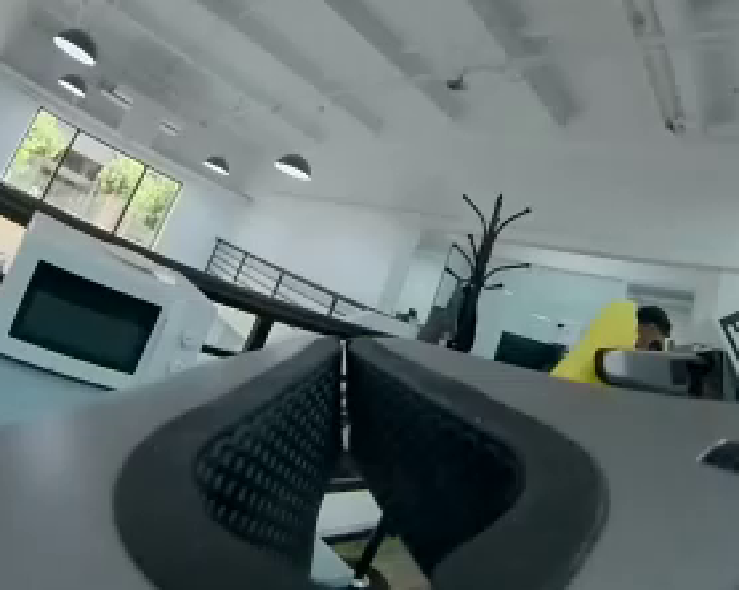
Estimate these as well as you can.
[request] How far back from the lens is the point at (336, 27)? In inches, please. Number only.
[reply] 144.3
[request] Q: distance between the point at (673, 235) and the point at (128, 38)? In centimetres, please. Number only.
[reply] 771.5
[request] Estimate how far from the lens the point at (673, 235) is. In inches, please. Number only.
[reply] 150.0
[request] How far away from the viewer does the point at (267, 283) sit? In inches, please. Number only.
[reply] 247.3
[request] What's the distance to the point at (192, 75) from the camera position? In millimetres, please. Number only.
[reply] 5245
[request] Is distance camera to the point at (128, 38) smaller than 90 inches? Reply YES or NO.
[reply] NO
